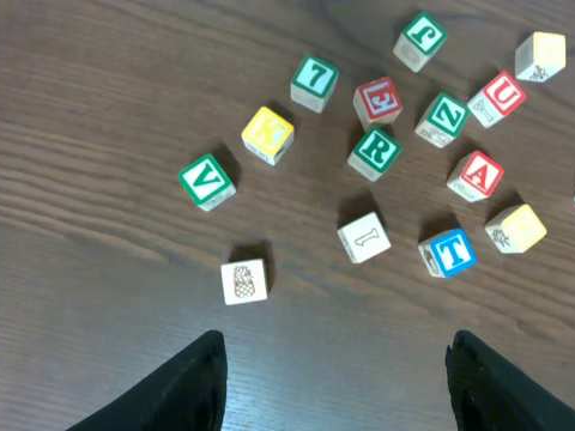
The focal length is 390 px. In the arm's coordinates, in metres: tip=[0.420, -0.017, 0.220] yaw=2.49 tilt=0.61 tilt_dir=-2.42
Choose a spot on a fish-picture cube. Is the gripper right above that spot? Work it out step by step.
Fish-picture cube: at (205, 181)
Spot straight below the gripper: (294, 296)
Offset right in the picture ≈ -0.069 m
Offset up in the picture ≈ 0.087 m
Picture right, in the arm's axes = (cos(yaw), sin(yaw)) = (cos(2.49), sin(2.49)) = (-0.795, 0.606)
Picture up, in the arm's axes = (-sin(yaw), cos(yaw)) = (-0.606, -0.795)
Move = offset right × picture right + offset up × picture up = -0.069 × (-0.795, 0.606) + 0.087 × (-0.606, -0.795) = (0.002, -0.111) m
Target = tip + move = (0.420, -0.017) + (0.002, -0.111) = (0.422, -0.128) m
Distance to move = √(0.002² + (-0.111)²) = 0.111 m
Lined up (within 0.02 m)? 0.111 ≥ 0.02, so no
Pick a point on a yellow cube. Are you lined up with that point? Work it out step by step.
Yellow cube: at (268, 131)
Spot straight below the gripper: (294, 296)
Offset right in the picture ≈ -0.023 m
Offset up in the picture ≈ 0.128 m
Picture right, in the arm's axes = (cos(yaw), sin(yaw)) = (cos(2.49), sin(2.49)) = (-0.795, 0.606)
Picture up, in the arm's axes = (-sin(yaw), cos(yaw)) = (-0.606, -0.795)
Move = offset right × picture right + offset up × picture up = -0.023 × (-0.795, 0.606) + 0.128 × (-0.606, -0.795) = (-0.059, -0.116) m
Target = tip + move = (0.420, -0.017) + (-0.059, -0.116) = (0.361, -0.133) m
Distance to move = √((-0.059)² + (-0.116)²) = 0.130 m
Lined up (within 0.02 m)? 0.130 ≥ 0.02, so no
